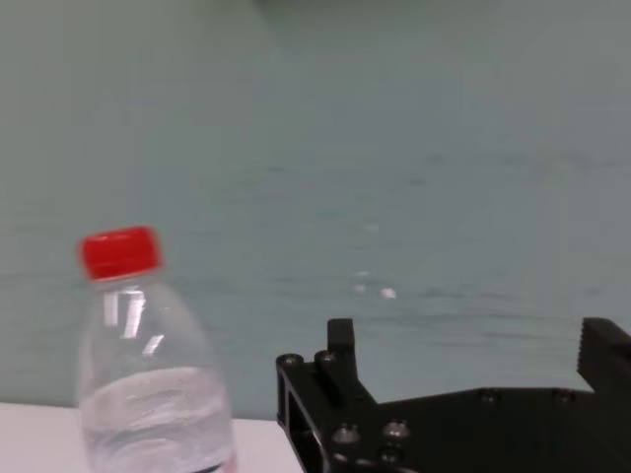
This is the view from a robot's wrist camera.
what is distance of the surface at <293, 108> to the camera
roughly 19.9 inches
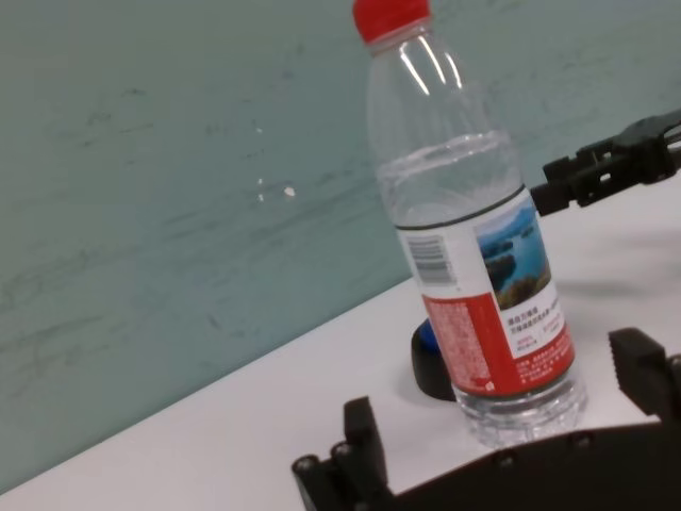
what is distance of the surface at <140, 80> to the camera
roughly 19.6 inches
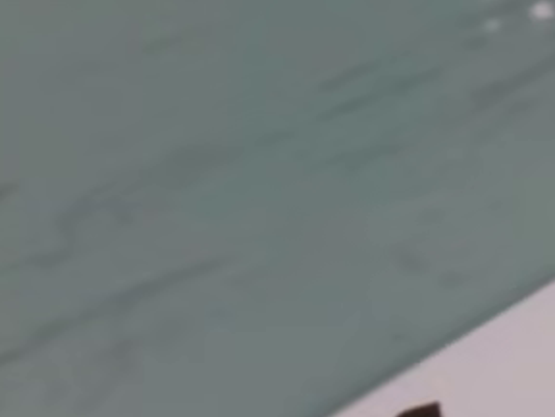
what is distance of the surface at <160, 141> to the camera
roughly 19.4 inches
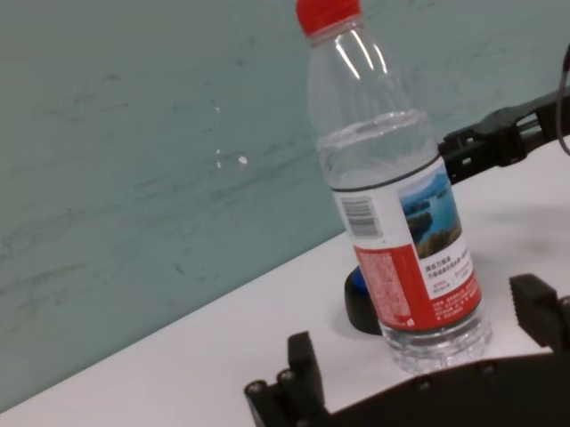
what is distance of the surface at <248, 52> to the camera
roughly 21.6 inches
